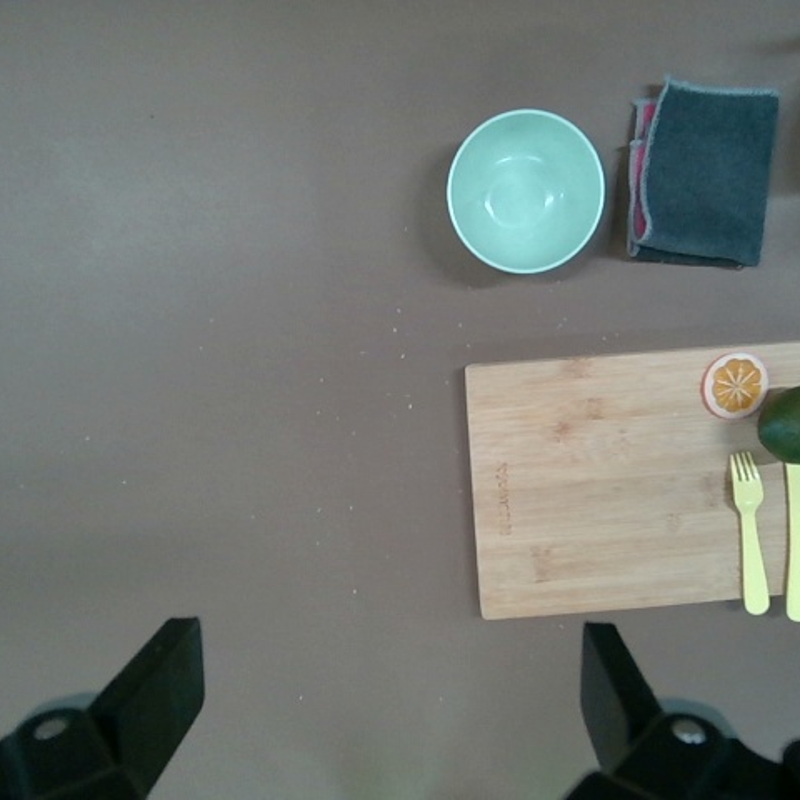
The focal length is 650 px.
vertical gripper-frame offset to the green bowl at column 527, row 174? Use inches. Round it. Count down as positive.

-8

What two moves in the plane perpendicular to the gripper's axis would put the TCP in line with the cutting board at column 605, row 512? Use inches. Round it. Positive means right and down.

6, 3

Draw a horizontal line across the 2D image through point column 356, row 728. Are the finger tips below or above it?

above

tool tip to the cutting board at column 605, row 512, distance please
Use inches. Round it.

18

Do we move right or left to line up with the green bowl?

right

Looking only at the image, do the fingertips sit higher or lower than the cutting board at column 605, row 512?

lower

